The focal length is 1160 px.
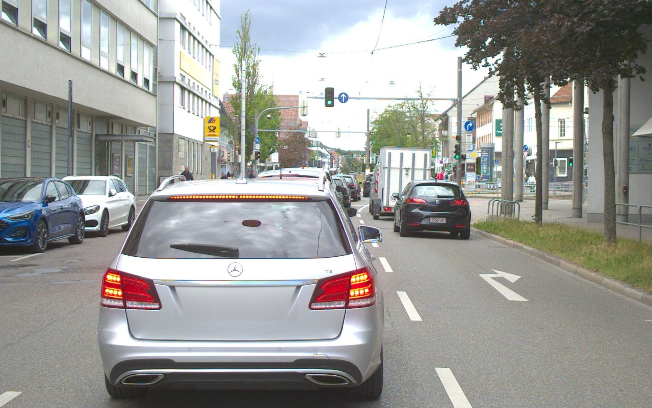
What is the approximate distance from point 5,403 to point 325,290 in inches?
102

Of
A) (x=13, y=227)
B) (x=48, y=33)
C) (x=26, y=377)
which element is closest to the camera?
(x=26, y=377)

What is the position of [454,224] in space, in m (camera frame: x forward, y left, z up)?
(27.93, -3.13, -0.58)

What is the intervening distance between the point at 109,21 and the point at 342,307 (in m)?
40.0

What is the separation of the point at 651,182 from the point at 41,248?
25757mm

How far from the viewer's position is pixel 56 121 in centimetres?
4028

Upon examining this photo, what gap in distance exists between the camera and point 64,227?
2331 cm

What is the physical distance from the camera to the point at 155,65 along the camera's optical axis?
55.5 metres

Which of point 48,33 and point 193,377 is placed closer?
point 193,377

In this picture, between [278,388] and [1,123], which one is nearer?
[278,388]

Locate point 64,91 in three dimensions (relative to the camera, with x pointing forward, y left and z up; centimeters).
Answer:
(3738, 834, 346)

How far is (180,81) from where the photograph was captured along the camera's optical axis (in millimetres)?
65019

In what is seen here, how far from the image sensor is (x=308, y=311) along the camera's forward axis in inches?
266

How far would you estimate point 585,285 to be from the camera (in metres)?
17.4

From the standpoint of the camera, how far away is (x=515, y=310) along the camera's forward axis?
45.2 ft

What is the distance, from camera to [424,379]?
8.80m

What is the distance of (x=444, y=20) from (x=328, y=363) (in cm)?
2774

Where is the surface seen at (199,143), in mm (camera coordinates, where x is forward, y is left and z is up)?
(72070, 7691, 3456)

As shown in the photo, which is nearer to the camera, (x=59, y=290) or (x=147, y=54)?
(x=59, y=290)

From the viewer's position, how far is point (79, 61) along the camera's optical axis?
39.4 metres

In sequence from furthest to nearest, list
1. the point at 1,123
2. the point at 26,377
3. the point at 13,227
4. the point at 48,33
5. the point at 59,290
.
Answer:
1. the point at 48,33
2. the point at 1,123
3. the point at 13,227
4. the point at 59,290
5. the point at 26,377

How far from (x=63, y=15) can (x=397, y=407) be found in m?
32.4

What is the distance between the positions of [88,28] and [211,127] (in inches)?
1453
